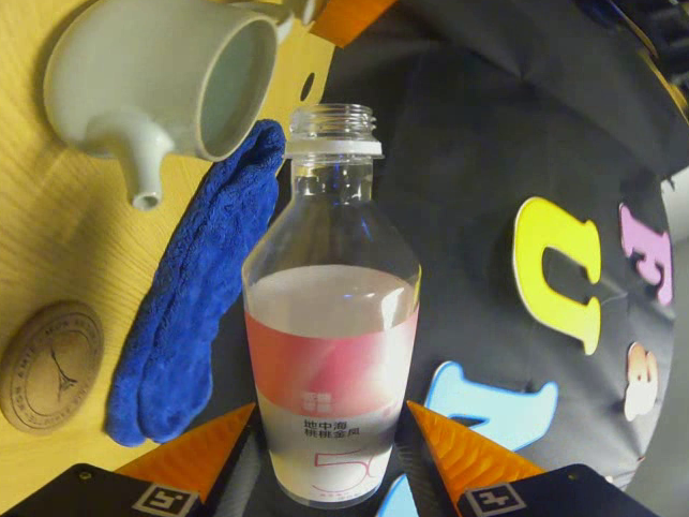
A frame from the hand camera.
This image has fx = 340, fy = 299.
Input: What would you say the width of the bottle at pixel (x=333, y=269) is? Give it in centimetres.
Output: 5.0 cm
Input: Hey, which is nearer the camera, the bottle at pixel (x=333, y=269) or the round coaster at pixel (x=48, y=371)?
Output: The bottle
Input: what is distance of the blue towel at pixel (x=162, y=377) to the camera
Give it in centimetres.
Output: 23.5 cm
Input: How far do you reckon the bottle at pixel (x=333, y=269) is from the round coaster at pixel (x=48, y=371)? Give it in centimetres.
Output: 16.6 cm
